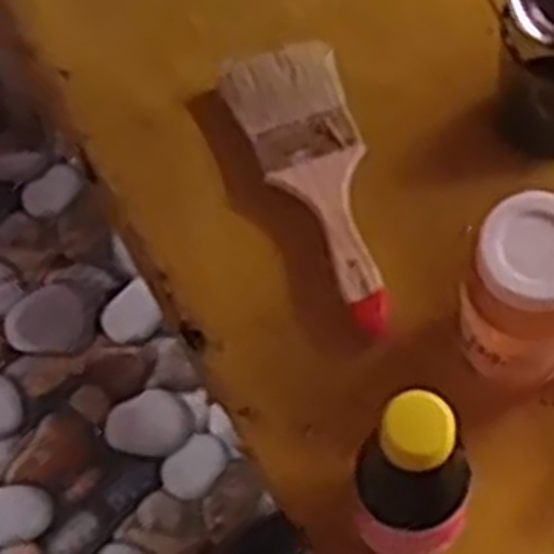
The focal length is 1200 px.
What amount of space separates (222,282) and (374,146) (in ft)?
0.379

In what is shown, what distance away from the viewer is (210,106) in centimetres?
68.7

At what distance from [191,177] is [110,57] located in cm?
9.2

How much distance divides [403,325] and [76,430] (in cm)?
82.0

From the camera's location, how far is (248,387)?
0.617 m

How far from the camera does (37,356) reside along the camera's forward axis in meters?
1.415

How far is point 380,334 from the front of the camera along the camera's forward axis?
2.044 feet

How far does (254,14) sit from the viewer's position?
720 mm

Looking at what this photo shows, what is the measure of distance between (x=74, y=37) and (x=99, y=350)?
736 millimetres

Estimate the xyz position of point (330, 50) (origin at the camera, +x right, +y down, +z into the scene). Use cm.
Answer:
(3.1, -13.0, 69.8)

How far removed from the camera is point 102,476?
1.356 metres

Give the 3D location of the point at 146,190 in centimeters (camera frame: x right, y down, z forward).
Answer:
(-7.0, -4.7, 66.8)

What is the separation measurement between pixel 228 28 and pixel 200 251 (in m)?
0.149

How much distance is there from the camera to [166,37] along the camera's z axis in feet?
2.341

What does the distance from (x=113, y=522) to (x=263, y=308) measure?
76.5cm

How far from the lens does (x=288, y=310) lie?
0.630m

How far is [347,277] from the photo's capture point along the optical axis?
2.077 feet

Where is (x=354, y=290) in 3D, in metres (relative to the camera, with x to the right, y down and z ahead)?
(0.041, 0.007, 0.631)
